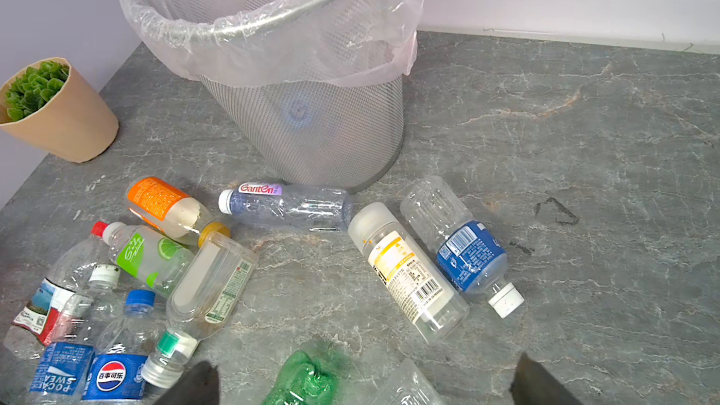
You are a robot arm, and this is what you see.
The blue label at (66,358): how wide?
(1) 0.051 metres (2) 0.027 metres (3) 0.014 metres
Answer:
1
